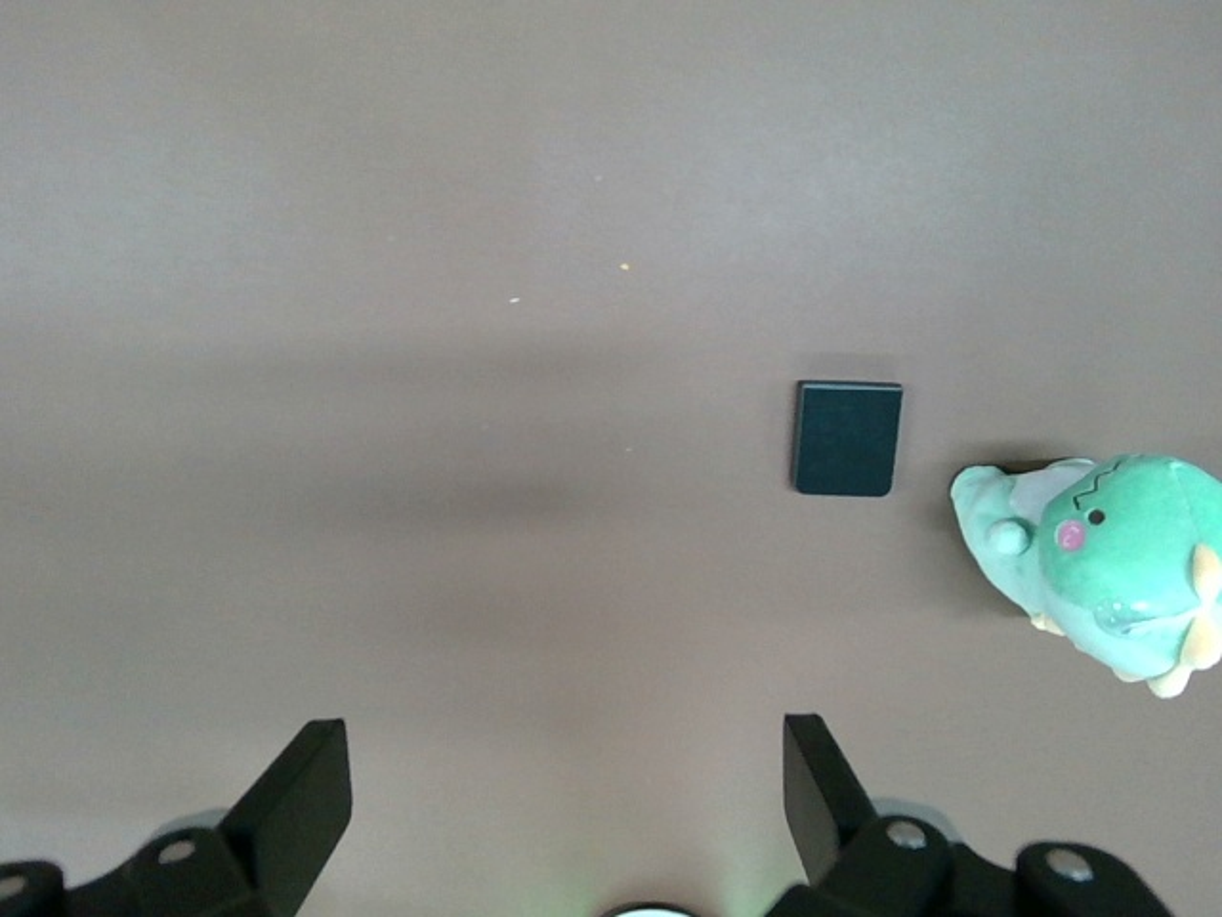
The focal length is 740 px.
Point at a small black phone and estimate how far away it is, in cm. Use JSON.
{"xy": [846, 438], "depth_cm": 54.0}
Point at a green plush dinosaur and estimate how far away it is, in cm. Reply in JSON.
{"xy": [1108, 566], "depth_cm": 39.2}
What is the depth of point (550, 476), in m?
0.568
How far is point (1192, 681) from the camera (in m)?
0.579
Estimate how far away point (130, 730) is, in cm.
65.9
